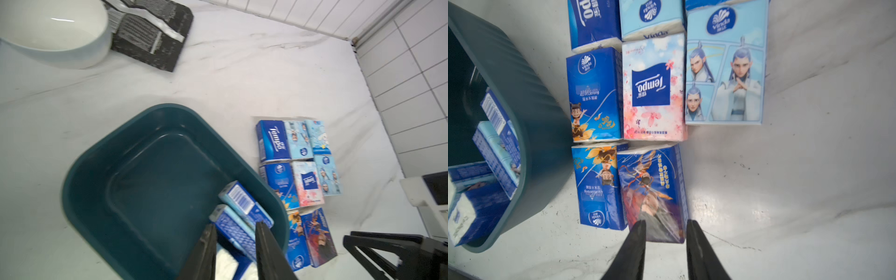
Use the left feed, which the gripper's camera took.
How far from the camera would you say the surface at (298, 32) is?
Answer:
0.468 metres
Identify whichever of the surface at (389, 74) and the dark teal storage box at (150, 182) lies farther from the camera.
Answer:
The surface at (389, 74)
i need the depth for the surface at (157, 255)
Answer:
0.204 metres
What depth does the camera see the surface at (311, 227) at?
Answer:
0.267 metres
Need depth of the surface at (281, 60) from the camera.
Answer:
0.406 metres
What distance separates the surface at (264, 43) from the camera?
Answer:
0.401 metres
